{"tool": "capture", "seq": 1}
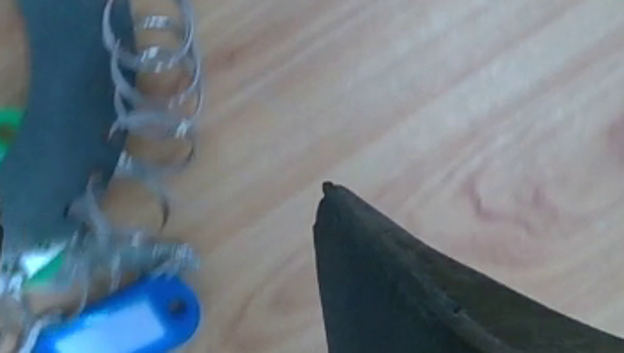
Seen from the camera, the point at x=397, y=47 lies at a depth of 20.5cm.
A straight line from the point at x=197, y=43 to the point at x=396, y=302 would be 11.0cm long.
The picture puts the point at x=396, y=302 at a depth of 10.6cm.
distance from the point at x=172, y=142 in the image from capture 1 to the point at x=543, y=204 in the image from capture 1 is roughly 10.3cm
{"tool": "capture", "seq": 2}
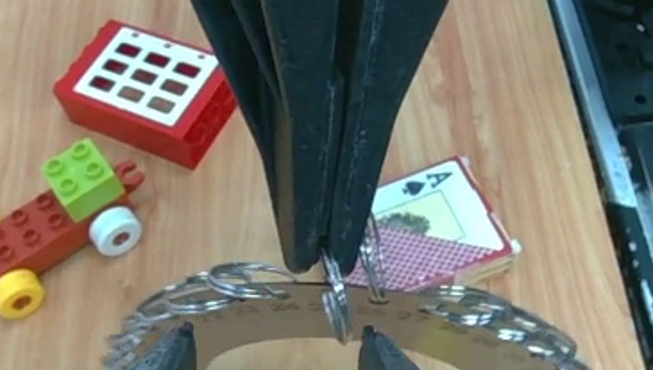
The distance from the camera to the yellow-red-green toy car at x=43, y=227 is 41.5cm.
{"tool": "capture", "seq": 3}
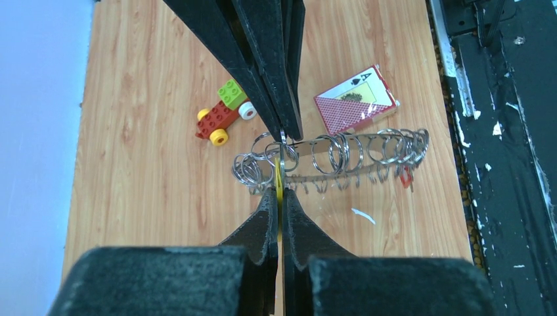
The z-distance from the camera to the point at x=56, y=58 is 62.8cm.
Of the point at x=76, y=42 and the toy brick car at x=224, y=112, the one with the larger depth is the point at x=76, y=42.
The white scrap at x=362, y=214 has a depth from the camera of 35.7cm.
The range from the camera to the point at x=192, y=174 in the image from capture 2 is 46.1cm.
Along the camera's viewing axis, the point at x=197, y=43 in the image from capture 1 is 19.5cm out.
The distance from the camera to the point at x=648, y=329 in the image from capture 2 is 38.7cm.
